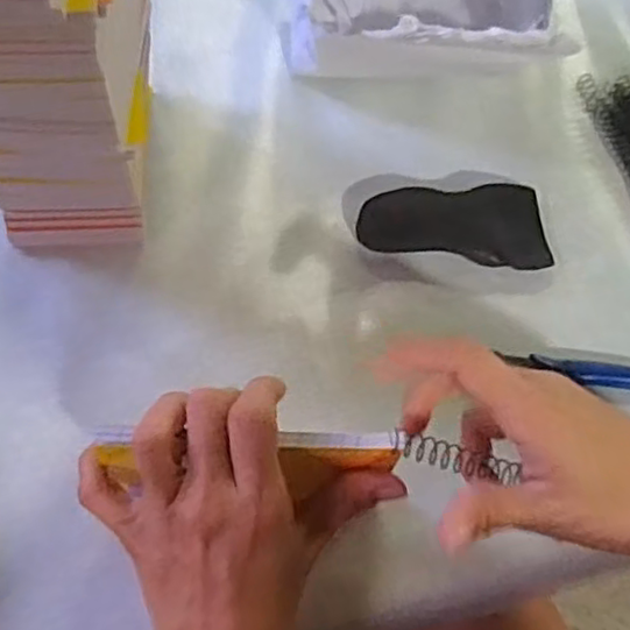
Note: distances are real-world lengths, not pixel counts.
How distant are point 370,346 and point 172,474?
154mm

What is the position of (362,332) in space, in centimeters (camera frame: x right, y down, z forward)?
(2.6, 0.8, 43.2)

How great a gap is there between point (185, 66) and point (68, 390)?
0.813 feet

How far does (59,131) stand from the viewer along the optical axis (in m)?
0.368

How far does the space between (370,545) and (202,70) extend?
33.7 centimetres

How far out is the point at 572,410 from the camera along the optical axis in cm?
30.4

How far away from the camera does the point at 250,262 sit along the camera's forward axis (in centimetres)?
45.1

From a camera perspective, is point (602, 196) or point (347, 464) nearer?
point (347, 464)

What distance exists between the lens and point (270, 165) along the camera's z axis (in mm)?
488

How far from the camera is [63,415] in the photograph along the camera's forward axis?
405mm

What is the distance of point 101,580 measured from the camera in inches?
14.45

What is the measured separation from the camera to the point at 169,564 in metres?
0.316

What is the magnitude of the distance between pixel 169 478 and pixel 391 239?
0.216m

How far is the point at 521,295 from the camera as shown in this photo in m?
0.456

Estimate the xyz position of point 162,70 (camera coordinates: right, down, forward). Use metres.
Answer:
(-0.110, -0.175, 0.515)

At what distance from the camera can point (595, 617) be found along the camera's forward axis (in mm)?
1182

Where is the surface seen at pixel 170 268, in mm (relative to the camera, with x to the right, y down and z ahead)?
(-88, -30, 446)

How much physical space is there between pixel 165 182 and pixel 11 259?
0.106m

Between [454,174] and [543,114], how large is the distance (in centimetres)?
10.4

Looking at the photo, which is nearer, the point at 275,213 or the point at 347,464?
the point at 347,464

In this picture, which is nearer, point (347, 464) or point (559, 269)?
point (347, 464)
